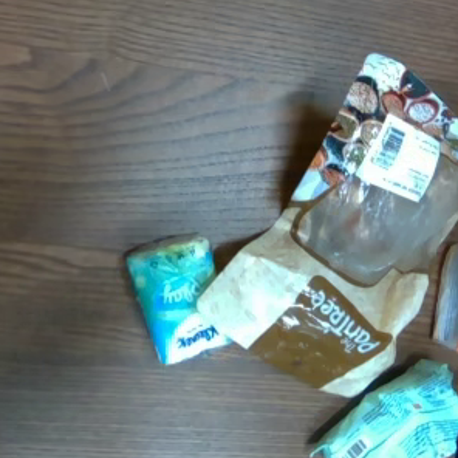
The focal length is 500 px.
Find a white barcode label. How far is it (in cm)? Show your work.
Location: (395, 169)
Edges: (387, 189), (417, 129)
Size in the image = sqrt((417 - 387)^2 + (189 - 129)^2) = 67 px
Real size ≈ 3.8 cm
Distance = focal length * real size / size in the image = 500 * 3.8 / 67 = 28.4 cm
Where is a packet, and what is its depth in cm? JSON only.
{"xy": [392, 438], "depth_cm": 35.9}
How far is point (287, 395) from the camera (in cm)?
36.6
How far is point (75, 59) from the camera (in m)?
0.318
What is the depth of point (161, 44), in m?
0.326
